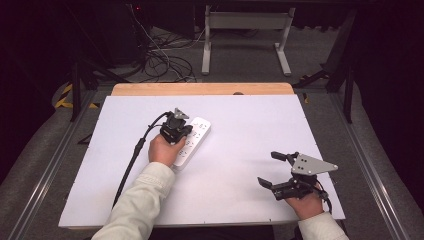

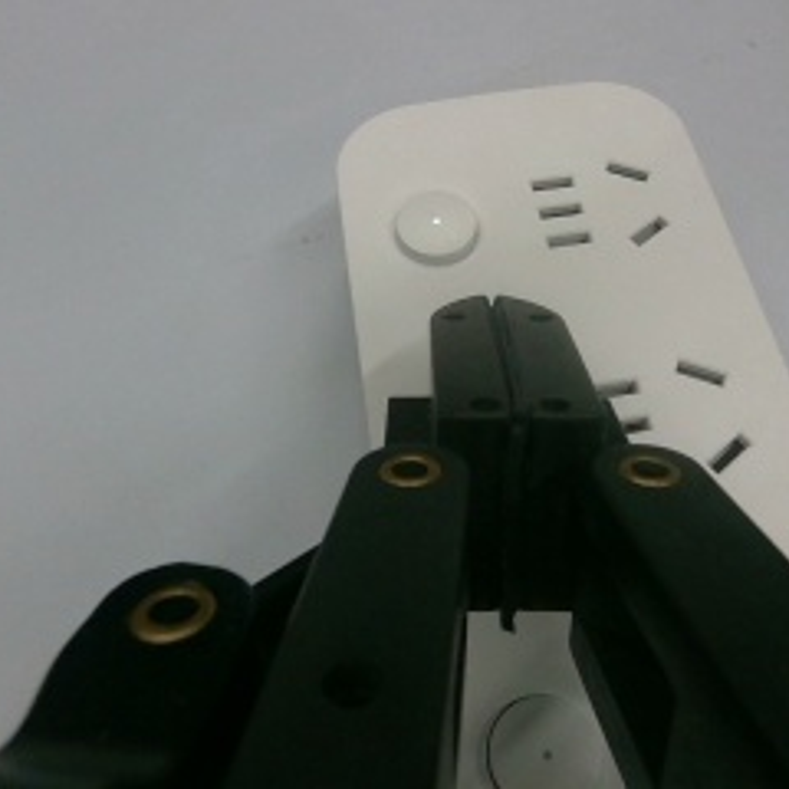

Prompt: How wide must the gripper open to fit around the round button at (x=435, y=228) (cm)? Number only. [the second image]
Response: 1.5

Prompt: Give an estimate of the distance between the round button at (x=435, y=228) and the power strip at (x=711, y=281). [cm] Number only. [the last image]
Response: 4.9

